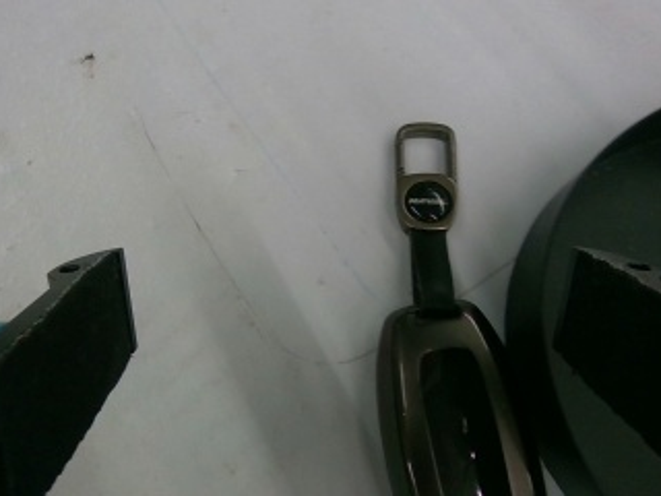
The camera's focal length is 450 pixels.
Q: Is the dark key fob at (451, 404) farther from the camera than the black oval tray at (608, 205), or is it the other way around?
A: That's the black oval tray.
Q: Is the spot at pixel (207, 85) farther from the camera than the spot at pixel (302, 466), or is it the other way around?
A: That's the spot at pixel (207, 85).
Q: Is the spot at pixel (79, 385) farther from the camera than the spot at pixel (496, 259), or is it the other way around?
A: That's the spot at pixel (496, 259).
Q: Is the spot at pixel (91, 207) farther from the camera than the spot at pixel (29, 455), or is it the other way around?
A: That's the spot at pixel (91, 207).
Q: Is the spot at pixel (83, 249) less than 30cm out from the lens? Write 1 for yes and 0 for no.
A: 1
Q: Q: distance between the black oval tray at (608, 205) and the dark key fob at (451, 404) in centimetres? No need to be exact.
A: It's about 9cm.
Q: how far between the spot at pixel (29, 455) and the spot at pixel (91, 207)
Answer in centimetres. No need to be exact.
A: Around 12cm, point to point.
